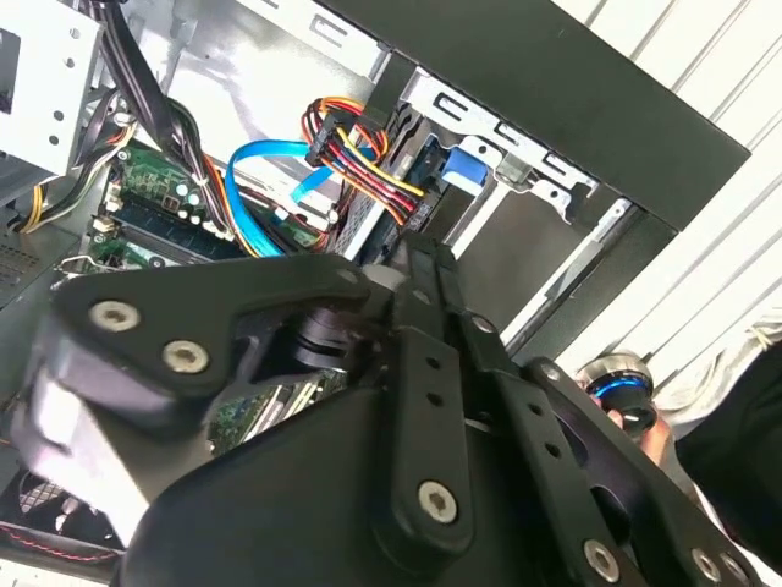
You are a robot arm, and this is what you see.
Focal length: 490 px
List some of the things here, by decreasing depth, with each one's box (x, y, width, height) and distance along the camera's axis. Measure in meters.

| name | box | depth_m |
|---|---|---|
| white cable | [655, 307, 127, 130] | 0.744 |
| green circuit board | [83, 235, 94, 39] | 0.364 |
| multicolored wire bundle | [16, 124, 121, 110] | 0.337 |
| green circuit board | [120, 144, 84, 69] | 0.335 |
| blue flat cable | [291, 147, 83, 57] | 0.284 |
| multicolored wire bundle | [302, 97, 122, 128] | 0.193 |
| blue flat cable | [225, 139, 84, 118] | 0.183 |

